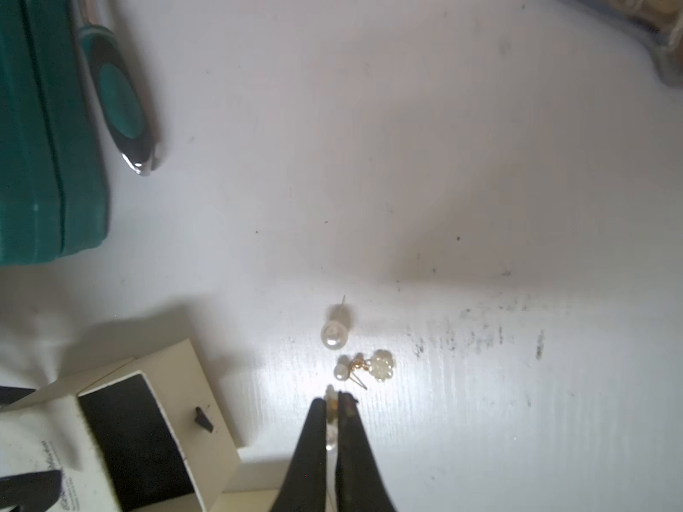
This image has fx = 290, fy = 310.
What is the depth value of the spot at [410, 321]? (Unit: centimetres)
13.8 centimetres or so.
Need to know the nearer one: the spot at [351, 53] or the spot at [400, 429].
Closer: the spot at [351, 53]
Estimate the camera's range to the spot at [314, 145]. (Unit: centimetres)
Looks like 13.3 centimetres.
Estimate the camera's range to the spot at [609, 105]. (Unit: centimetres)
It's roughly 11.6 centimetres from the lens.
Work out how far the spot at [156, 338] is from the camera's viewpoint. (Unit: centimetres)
16.1 centimetres, roughly.
